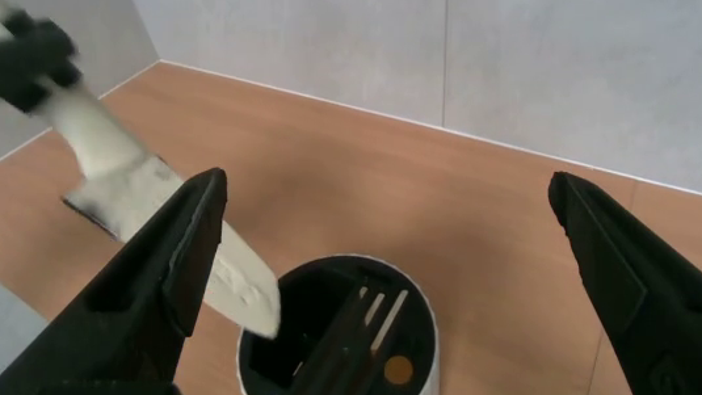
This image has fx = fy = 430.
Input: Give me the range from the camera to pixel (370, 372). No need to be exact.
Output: It's 31 centimetres away.
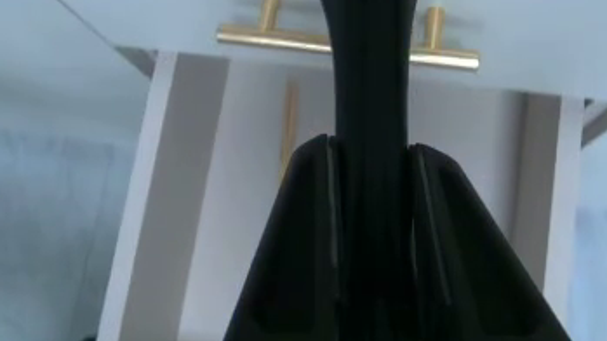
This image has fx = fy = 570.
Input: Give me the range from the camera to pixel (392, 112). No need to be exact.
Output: It's 14 centimetres away.
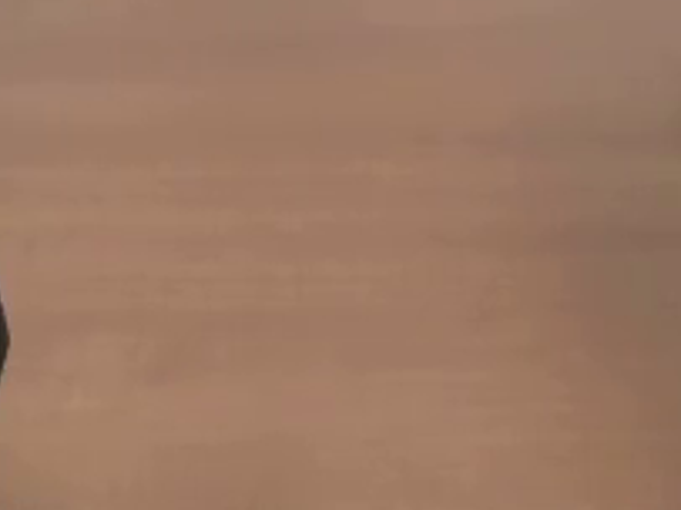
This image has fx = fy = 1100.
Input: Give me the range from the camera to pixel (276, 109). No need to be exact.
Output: It's 63 centimetres away.
